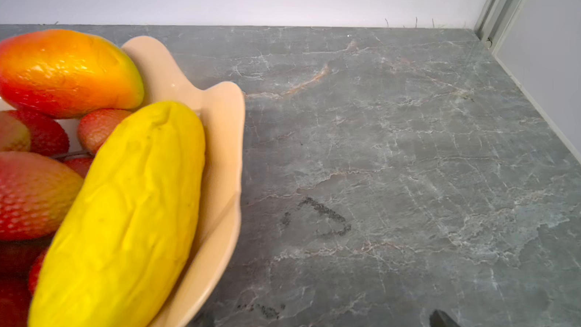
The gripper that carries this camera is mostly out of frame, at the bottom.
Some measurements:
### From the wrist camera view, is the yellow fruit near x=126, y=224 on the gripper's left side?
A: No
B: Yes
B

### Measure how far the mango-like fruit near x=62, y=72 sits above or below the gripper's centerline in the wrist view.
A: 0.08 metres down
B: 0.08 metres up
B

### Looking down the gripper's axis, how far ahead of the tips is the mango-like fruit near x=62, y=72?
A: 0.10 metres
B: 0.03 metres
C: 0.06 metres
A

### Is the bowl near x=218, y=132 on the left or right of the gripper as seen in the photo?
A: right
B: left
B

